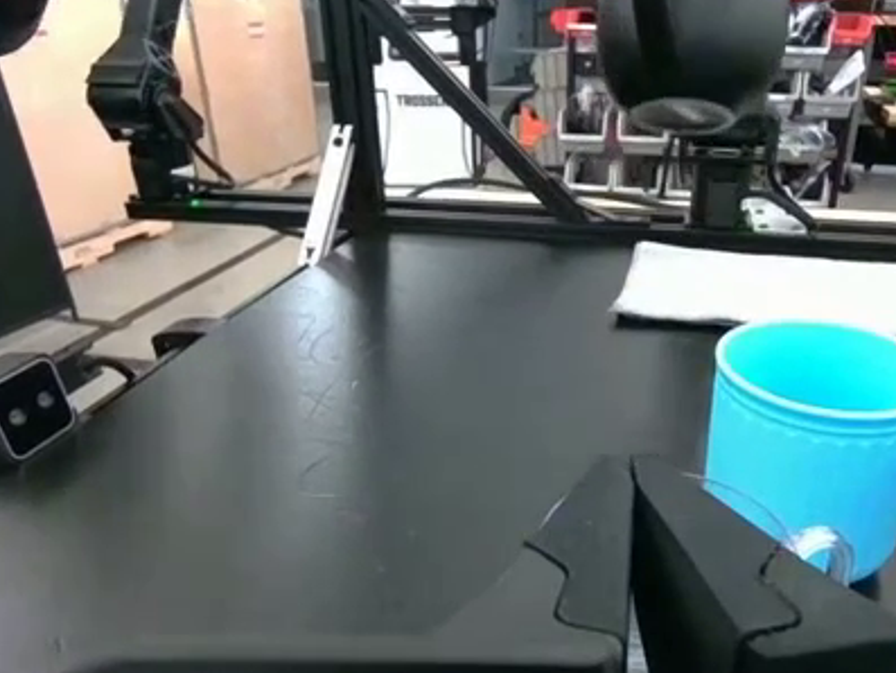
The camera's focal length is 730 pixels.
Prompt: fingertips to the light-blue cup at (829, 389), forward component along the gripper's pointing direction only?
(A) 9.5 centimeters
(B) 97.5 centimeters
(C) 44.9 centimeters
(D) 20.7 centimeters
Response: (D)

Prompt: Tell me the sideways offset of the light-blue cup relative to the end effector.
(A) right 11.4 centimeters
(B) left 11.4 centimeters
Response: (A)

